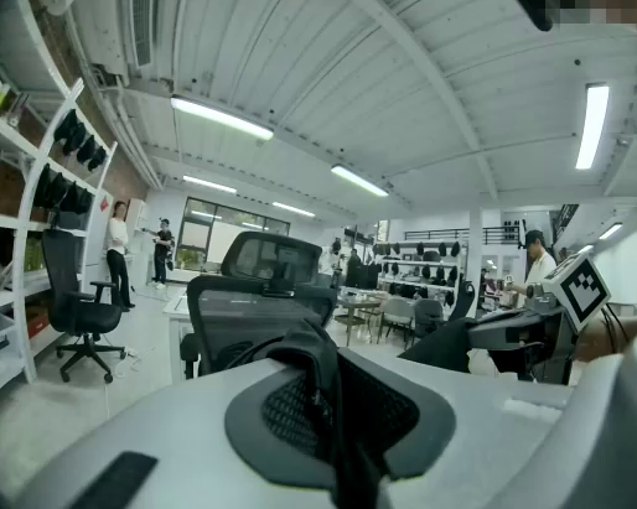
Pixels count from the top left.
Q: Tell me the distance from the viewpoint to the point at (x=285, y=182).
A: The camera is separated from the point at (x=285, y=182) by 4.43 m.
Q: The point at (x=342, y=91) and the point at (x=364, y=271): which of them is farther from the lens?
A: When the point at (x=342, y=91) and the point at (x=364, y=271) are compared by camera distance, the farther is the point at (x=364, y=271).
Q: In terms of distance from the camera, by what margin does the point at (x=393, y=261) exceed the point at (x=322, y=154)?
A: The depth of the point at (x=393, y=261) exceeds that of the point at (x=322, y=154) by 1.13 m.
